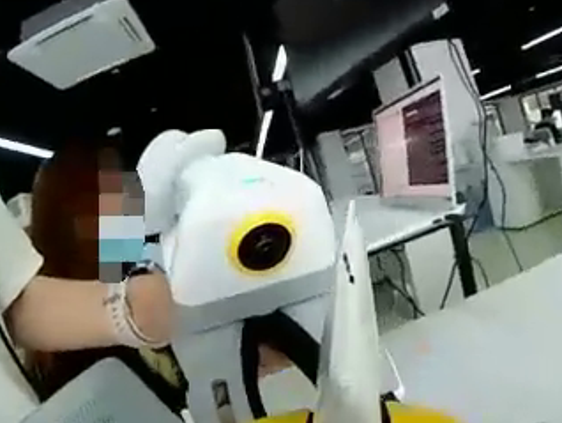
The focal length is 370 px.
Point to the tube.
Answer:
(356,367)

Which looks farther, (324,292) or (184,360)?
(324,292)

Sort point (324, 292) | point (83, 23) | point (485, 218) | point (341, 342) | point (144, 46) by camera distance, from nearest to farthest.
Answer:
point (341, 342) < point (324, 292) < point (83, 23) < point (144, 46) < point (485, 218)

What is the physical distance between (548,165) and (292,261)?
12.918 ft

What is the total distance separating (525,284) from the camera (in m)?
0.492

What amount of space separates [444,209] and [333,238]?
518 mm

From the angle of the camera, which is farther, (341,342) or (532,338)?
(532,338)

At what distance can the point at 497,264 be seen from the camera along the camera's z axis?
2548mm

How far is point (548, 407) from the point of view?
22.6 cm

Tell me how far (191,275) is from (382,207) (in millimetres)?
756

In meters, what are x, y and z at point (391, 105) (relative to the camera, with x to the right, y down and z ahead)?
(0.240, -0.242, 0.789)

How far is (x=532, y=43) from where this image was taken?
4003 millimetres

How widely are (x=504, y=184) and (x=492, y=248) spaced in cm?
69.8

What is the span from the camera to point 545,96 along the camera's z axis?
4.294m

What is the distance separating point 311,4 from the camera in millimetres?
802

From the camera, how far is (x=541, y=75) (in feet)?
14.007

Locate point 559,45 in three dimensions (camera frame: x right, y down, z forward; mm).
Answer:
(3906, -2610, 3957)

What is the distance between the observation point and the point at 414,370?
387 mm
